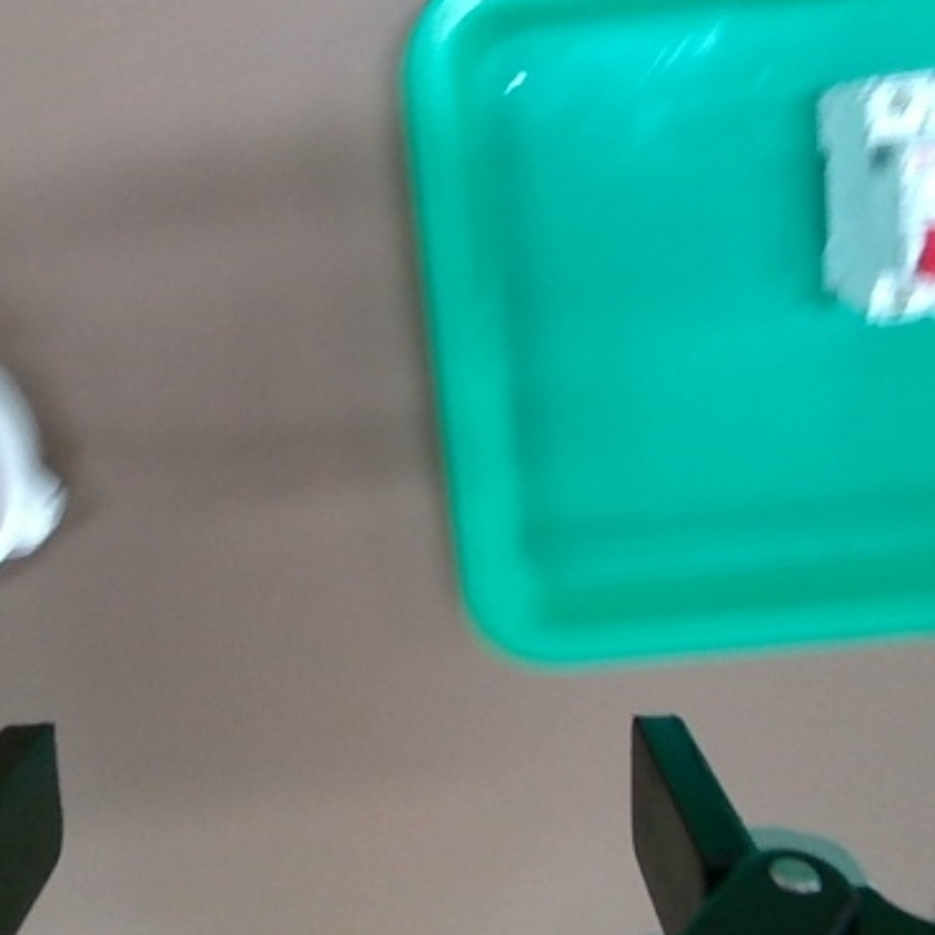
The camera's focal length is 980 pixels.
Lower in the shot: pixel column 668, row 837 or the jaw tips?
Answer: pixel column 668, row 837
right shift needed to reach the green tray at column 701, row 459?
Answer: yes
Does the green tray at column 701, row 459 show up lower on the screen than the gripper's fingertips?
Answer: no
